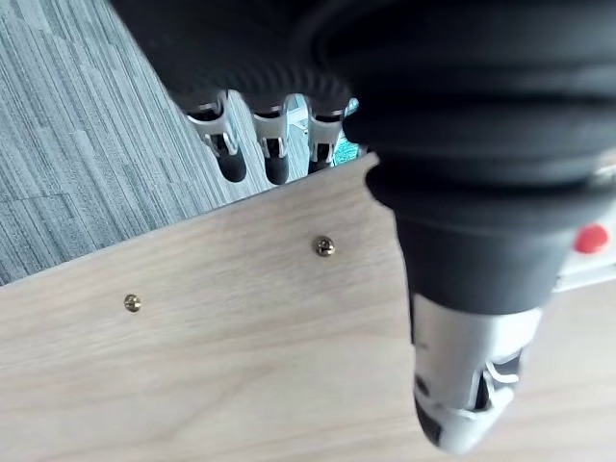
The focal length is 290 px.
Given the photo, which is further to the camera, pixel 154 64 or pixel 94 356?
pixel 94 356

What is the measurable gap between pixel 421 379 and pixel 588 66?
66 millimetres

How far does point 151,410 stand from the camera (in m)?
0.18

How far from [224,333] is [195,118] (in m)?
0.11

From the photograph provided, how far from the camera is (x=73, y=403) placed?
18.9cm

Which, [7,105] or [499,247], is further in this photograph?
[7,105]

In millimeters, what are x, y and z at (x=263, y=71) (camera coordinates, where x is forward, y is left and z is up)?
(64, 12, 37)

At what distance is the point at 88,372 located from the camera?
18.1 cm

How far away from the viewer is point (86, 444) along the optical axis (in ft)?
0.65

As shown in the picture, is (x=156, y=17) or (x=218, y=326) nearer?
(x=156, y=17)

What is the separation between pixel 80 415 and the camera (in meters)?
0.19

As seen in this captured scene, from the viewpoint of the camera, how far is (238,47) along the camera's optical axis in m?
0.06

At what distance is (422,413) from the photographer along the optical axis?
75 mm

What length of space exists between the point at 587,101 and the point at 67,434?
30.2 centimetres

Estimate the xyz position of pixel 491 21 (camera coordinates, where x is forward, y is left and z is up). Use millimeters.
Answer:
(34, -21, 25)

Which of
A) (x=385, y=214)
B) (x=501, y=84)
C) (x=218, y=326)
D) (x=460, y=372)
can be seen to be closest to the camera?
(x=501, y=84)

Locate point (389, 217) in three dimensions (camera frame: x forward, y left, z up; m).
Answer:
(0.112, -0.029, 0.008)

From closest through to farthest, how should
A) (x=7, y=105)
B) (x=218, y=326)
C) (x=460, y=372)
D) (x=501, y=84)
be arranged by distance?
(x=501, y=84)
(x=460, y=372)
(x=218, y=326)
(x=7, y=105)

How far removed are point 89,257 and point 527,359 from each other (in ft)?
0.68

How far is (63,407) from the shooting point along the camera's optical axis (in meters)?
0.19

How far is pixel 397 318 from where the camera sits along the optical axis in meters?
0.14

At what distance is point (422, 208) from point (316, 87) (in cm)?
3.6

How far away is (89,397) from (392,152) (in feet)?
0.79
